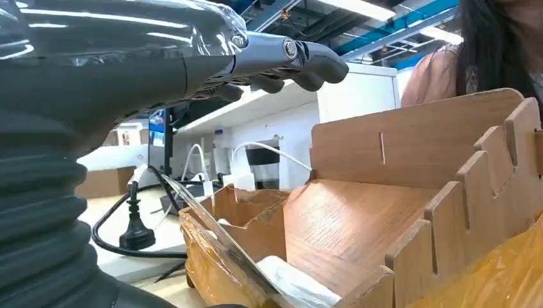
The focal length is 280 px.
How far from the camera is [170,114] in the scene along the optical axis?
1.166 metres

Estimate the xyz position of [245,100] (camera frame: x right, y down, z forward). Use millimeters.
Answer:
(-74, -137, 684)

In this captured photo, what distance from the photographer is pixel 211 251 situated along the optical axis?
0.165m

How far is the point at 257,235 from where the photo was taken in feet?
0.605

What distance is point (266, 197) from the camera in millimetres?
281

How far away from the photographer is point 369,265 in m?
0.154

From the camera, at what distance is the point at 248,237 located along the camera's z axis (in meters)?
0.182

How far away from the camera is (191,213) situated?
0.251 metres

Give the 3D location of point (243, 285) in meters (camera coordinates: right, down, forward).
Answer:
(-0.014, 0.057, 0.120)

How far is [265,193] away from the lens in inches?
11.19

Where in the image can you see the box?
(410, 147)
